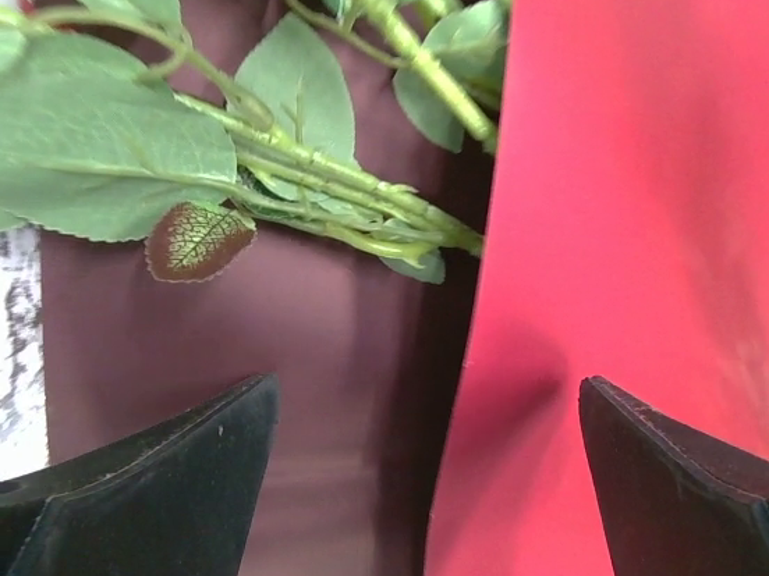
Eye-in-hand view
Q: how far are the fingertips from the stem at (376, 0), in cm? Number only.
9.3
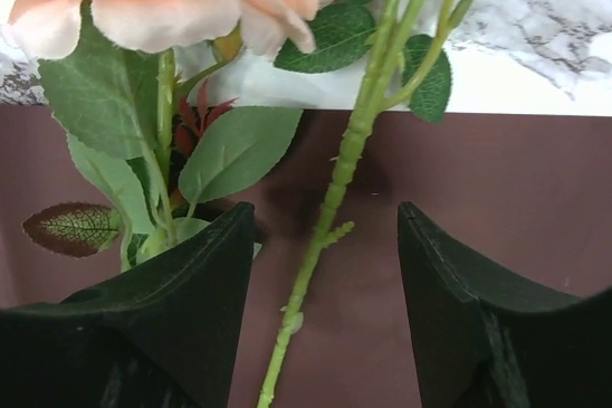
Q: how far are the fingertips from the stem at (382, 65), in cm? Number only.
5.2
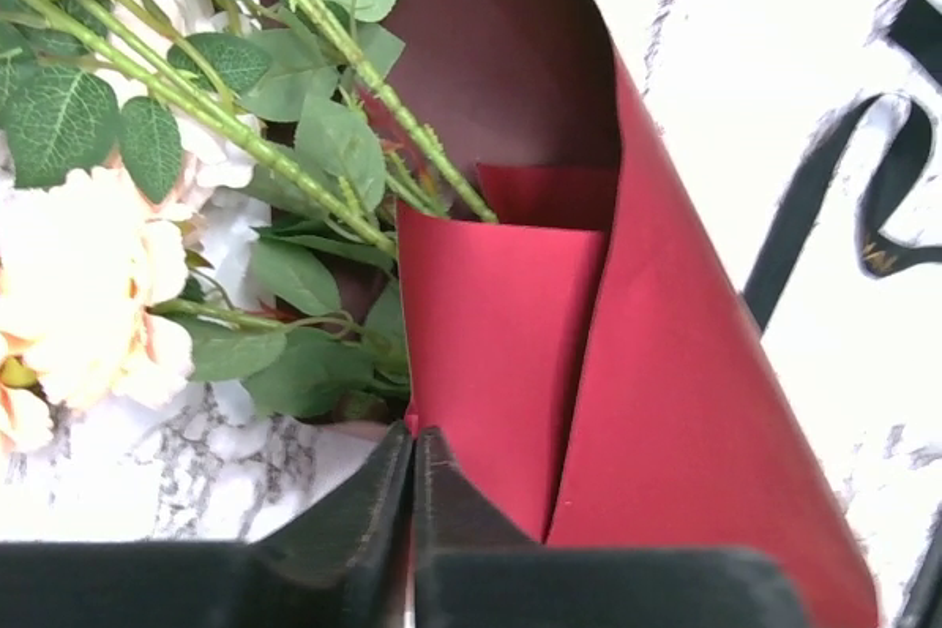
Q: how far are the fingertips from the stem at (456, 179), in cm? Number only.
12.7
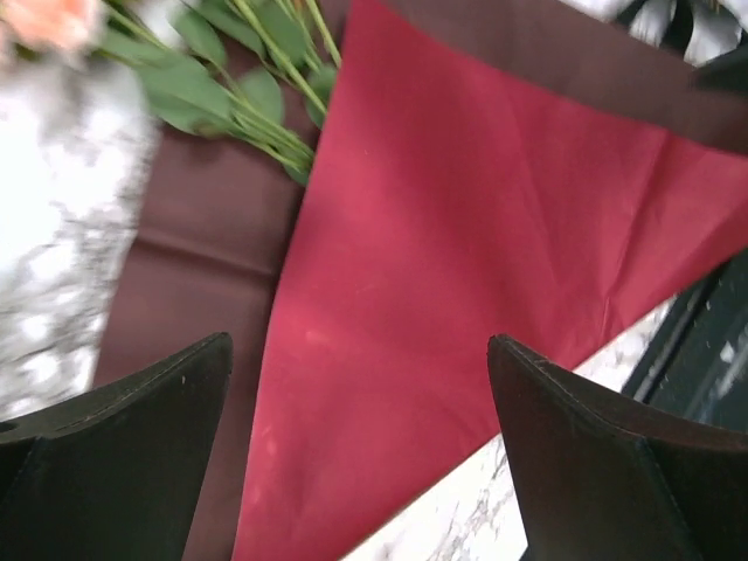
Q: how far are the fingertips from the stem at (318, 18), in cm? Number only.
21.2
